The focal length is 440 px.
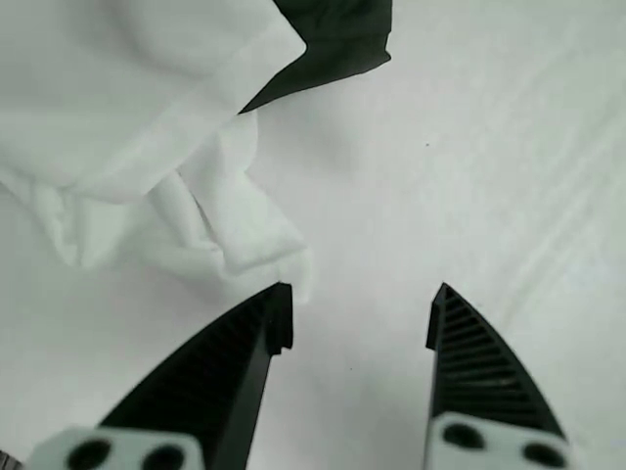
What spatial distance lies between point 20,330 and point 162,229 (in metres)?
0.099

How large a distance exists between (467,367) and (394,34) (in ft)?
0.398

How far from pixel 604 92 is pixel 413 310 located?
106 millimetres

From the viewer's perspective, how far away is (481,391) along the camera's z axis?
0.285ft

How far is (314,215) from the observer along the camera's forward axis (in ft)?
0.584

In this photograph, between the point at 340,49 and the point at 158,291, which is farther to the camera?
the point at 158,291

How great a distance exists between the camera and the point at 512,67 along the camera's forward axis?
0.159 meters

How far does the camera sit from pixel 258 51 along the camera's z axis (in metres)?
0.142

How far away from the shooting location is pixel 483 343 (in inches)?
4.03

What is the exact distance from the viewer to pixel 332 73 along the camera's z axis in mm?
158

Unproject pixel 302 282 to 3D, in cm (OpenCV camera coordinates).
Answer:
(-0.4, 1.9, 17.8)

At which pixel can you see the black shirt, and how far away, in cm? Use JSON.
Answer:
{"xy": [333, 40], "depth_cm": 14.8}

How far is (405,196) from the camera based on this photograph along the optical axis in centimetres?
17.3

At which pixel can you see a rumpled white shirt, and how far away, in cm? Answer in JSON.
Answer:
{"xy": [148, 126], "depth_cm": 14.7}

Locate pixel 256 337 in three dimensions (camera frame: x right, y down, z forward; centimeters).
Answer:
(-1.4, 2.5, 10.9)

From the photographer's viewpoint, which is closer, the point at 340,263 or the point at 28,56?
the point at 28,56

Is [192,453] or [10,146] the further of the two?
[10,146]

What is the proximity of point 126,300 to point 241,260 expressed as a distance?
0.063 meters

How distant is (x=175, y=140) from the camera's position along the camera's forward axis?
153 mm
